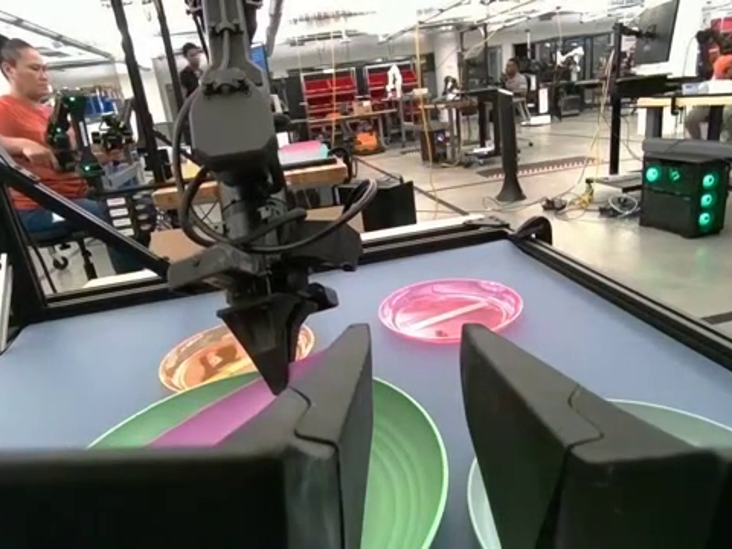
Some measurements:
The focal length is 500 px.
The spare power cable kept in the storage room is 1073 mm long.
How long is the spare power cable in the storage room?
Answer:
The spare power cable is 1073 mm long.
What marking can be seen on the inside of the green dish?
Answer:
It has fine curved ridges that follow its round shape.
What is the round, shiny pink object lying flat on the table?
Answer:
It is a pink plate.
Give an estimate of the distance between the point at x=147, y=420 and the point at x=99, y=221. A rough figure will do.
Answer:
~491 millimetres
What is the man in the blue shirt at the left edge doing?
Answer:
The man at the left edge is wearing an orange shirt, not a blue one, and he is sitting down.
